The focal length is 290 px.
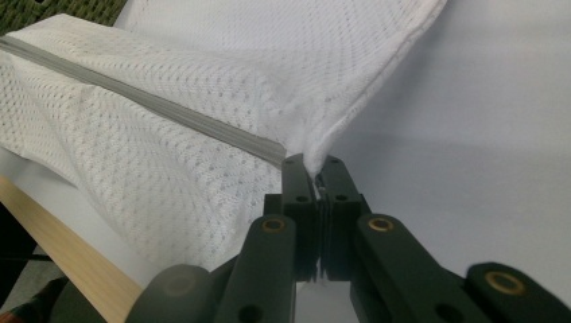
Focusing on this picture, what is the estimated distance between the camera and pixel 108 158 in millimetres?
193

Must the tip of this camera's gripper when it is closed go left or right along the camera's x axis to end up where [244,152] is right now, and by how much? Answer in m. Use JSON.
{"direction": "left", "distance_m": 0.031}

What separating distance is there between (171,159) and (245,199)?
55 mm

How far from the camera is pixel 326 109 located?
0.126 metres

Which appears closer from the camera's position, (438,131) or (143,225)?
(438,131)

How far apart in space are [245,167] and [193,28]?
20.5 cm

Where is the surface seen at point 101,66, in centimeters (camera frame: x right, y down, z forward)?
(-13.5, -7.0, 21.4)

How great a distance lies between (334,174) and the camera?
0.094 m

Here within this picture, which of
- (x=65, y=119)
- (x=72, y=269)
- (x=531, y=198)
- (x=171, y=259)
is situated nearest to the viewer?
(x=531, y=198)

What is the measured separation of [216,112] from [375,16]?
118 mm

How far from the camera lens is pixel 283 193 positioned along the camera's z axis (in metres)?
0.083

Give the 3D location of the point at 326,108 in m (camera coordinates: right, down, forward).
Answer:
(0.018, -0.023, 0.126)

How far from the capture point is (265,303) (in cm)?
4.9

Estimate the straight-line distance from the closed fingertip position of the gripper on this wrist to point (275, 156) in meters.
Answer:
0.041

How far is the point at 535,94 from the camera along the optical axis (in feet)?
0.425

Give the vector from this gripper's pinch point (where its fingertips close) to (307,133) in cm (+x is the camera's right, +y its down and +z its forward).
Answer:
(0.1, -1.8, 1.4)

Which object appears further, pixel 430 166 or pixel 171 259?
pixel 171 259

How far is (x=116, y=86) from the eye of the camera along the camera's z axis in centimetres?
20.7

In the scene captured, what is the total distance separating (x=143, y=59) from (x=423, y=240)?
0.206 metres

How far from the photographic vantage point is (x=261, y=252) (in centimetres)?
6.1

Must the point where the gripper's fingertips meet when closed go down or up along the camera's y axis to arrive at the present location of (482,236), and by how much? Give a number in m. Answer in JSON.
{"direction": "down", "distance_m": 0.025}

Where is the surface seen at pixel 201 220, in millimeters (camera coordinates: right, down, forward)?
(-48, 34, 169)

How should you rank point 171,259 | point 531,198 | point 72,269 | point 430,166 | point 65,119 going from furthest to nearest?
point 72,269, point 65,119, point 171,259, point 430,166, point 531,198

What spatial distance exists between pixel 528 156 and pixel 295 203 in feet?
0.363

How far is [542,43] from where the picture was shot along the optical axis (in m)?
0.135

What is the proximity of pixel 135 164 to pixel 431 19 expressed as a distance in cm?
19.3
